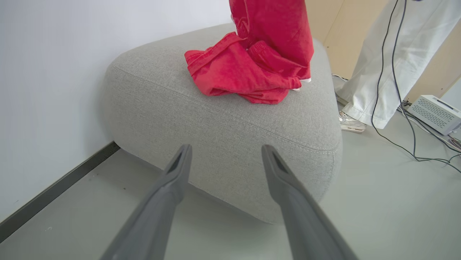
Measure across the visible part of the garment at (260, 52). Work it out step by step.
Physical size ≈ 21.6 cm
Edge pixels: (186, 52), (313, 52)
Apparent size = 313 − 186 = 127 px
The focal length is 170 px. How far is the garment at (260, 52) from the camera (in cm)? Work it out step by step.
Depth = focal length × physical size / apparent size = 170 × 21.6 / 127 = 28.9 cm
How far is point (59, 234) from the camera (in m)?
0.38
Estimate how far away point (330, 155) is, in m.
0.31
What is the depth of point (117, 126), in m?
0.40
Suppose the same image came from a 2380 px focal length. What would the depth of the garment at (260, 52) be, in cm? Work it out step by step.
Depth = focal length × physical size / apparent size = 2380 × 21.6 / 127 = 404.8 cm
